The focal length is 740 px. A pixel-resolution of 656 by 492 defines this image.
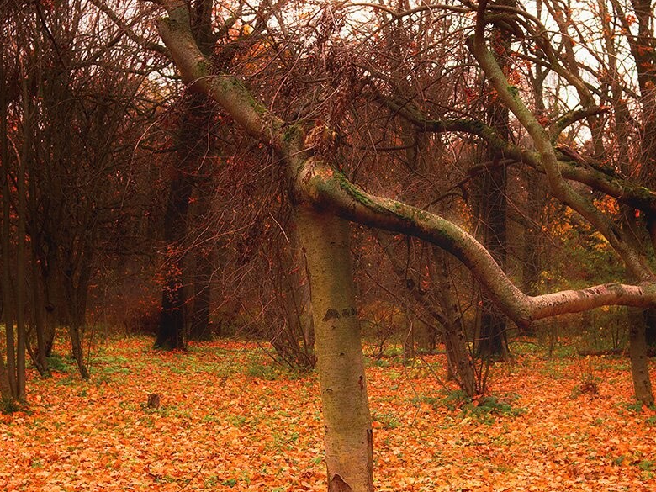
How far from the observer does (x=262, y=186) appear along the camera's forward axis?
18.3 ft

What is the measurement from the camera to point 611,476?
7603 millimetres

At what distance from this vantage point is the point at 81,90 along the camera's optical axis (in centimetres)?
1355

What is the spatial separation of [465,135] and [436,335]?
842cm

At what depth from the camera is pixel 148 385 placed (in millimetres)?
14006

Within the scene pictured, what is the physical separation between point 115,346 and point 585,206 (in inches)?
673

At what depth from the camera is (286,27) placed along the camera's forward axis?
17.4 feet

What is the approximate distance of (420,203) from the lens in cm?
908

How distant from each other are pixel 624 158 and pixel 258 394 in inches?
319

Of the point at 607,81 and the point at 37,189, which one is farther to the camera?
the point at 37,189

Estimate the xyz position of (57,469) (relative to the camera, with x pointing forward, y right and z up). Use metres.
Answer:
(7.48, -2.65, -2.21)

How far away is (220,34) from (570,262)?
1369 cm

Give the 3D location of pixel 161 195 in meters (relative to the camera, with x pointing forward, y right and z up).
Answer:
(20.75, -4.51, 1.37)

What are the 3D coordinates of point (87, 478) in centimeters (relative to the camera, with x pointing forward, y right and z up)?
(721, -229, -222)

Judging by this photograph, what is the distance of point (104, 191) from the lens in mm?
15626

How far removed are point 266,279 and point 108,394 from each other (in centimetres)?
750

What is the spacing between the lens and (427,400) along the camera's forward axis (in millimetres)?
12503

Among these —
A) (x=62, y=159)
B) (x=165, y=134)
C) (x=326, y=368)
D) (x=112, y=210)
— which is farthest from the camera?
(x=112, y=210)

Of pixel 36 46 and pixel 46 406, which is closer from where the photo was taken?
pixel 36 46

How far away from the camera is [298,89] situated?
17.7ft

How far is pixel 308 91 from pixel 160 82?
41.2ft

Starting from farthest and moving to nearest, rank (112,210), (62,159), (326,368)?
(112,210), (62,159), (326,368)
